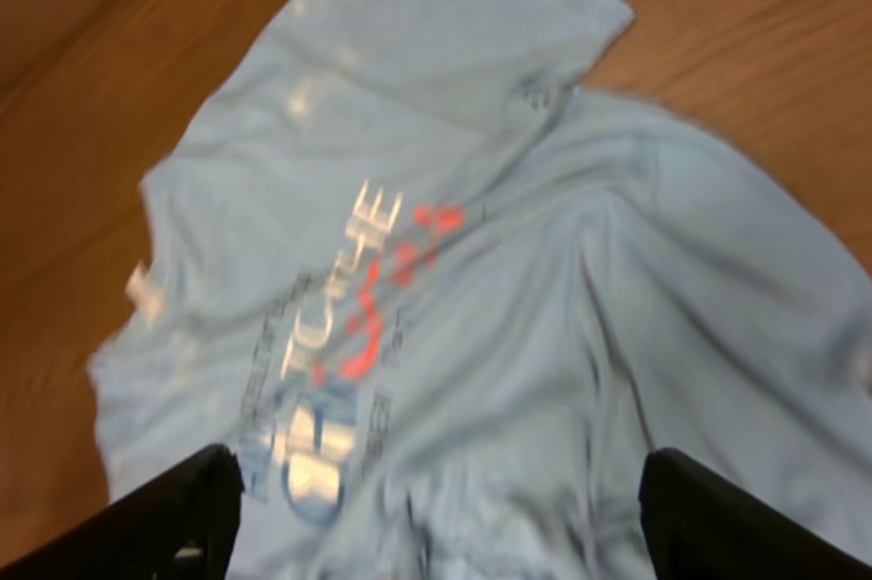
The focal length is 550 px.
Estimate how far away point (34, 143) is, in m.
0.493
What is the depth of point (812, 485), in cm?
30.4
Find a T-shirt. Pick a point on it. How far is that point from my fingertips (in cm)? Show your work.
Where the fingertips would meet: at (438, 475), depth ≈ 9.5 cm
T-shirt: at (495, 289), depth ≈ 35.7 cm
Ahead = object depth - fingertip depth = 35.7 - 9.5 = 26.2 cm
Right of the fingertips ≈ 3.7 cm
Down from the fingertips ≈ -2.6 cm
Total distance = sqrt(ahead^2 + right^2 + down^2) = sqrt(26.2^2 + 3.7^2 + (-2.6)^2) = 26.6 cm
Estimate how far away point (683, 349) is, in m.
0.321
